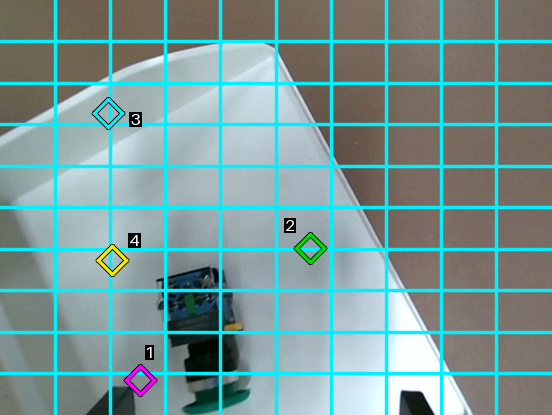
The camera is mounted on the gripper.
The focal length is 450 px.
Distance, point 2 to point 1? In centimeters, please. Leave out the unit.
13.3
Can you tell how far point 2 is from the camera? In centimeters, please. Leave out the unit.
27.1
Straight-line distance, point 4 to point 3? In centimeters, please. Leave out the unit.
9.1
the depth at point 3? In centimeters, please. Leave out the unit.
26.6
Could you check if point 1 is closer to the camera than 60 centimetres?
Yep
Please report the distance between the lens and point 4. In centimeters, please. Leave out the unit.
29.1
